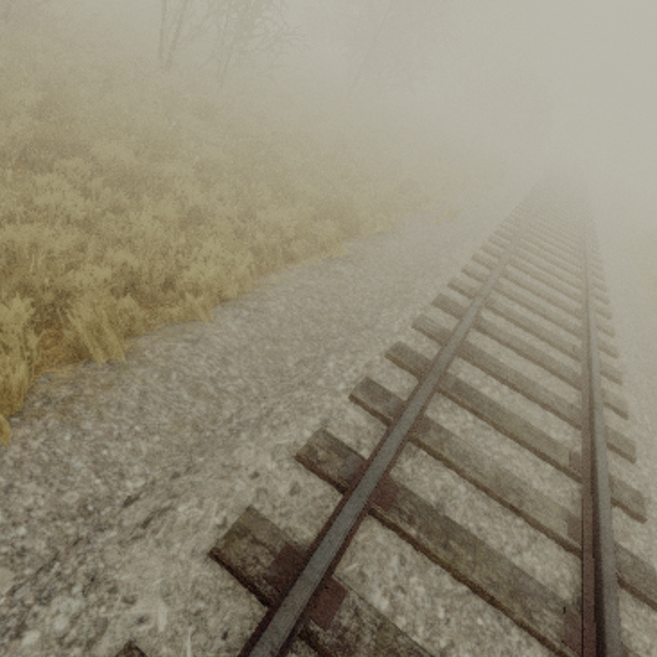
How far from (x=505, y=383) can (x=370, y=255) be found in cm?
305

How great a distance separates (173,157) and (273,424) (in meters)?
5.99

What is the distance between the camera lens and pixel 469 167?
1972cm

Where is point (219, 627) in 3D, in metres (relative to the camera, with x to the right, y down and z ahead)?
(-0.51, 1.34, 2.84)

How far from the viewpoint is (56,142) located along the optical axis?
281 inches

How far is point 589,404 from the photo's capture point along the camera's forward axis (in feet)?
21.7

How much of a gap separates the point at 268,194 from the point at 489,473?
5.98 meters

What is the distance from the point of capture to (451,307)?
24.4ft

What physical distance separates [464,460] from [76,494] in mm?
2862

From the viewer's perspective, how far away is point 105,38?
1390 cm

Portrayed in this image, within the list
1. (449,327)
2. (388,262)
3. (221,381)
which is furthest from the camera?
(388,262)

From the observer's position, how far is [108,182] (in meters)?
7.63

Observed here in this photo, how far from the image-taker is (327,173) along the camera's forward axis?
1176cm

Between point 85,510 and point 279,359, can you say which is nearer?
point 85,510

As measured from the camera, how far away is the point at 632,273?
1665 centimetres

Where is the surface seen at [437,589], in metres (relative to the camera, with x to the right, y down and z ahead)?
(0.61, 1.47, 3.63)

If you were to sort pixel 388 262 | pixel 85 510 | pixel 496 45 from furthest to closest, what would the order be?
pixel 496 45 → pixel 388 262 → pixel 85 510

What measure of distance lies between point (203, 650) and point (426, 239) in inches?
340

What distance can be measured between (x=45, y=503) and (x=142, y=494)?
0.51 meters

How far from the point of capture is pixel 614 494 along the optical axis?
5329 millimetres

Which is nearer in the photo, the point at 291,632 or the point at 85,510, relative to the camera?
the point at 291,632

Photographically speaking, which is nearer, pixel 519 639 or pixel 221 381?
pixel 519 639
